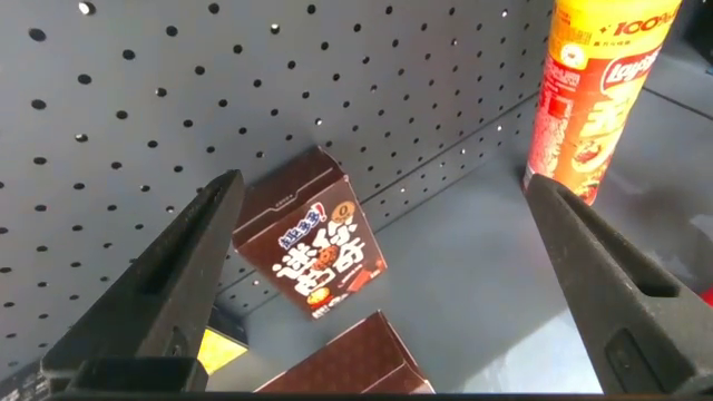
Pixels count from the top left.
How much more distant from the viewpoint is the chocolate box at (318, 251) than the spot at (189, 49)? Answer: Around 3.5in.
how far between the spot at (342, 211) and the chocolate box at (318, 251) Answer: Around 1.6in.
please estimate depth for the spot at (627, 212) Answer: Around 13.3in.
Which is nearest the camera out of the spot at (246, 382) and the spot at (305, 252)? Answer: The spot at (305, 252).
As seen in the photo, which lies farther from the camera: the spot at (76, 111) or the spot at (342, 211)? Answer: The spot at (342, 211).
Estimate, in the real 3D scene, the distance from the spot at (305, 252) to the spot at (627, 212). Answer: Around 11.8in.
